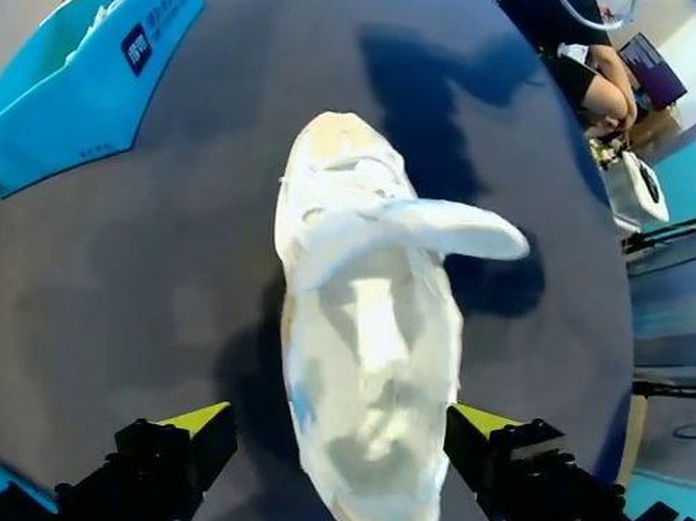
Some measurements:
Is the spot at <243, 233> nearer than 4 inches to the camera or not? Return a boolean.
Answer: False
Between the spot at <256, 73> and the spot at <191, 197>, what's closest to the camera?
Answer: The spot at <191, 197>.
Any idea how far the spot at <243, 233> is from the spot at <191, 197>? (in inches)
Answer: 2.6 inches.
